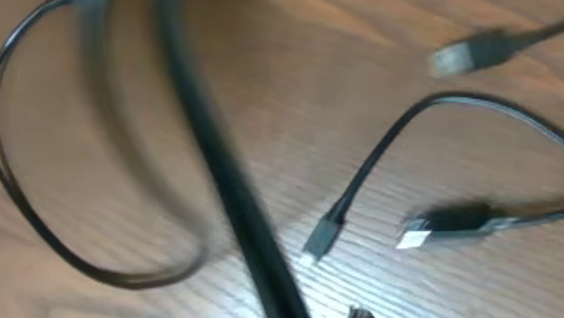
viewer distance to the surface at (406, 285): 10.5 in
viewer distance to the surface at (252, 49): 12.0 in
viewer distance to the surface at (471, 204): 10.1 in
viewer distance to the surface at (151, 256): 12.9 in
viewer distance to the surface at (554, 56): 9.6 in
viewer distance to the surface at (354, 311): 10.9 in
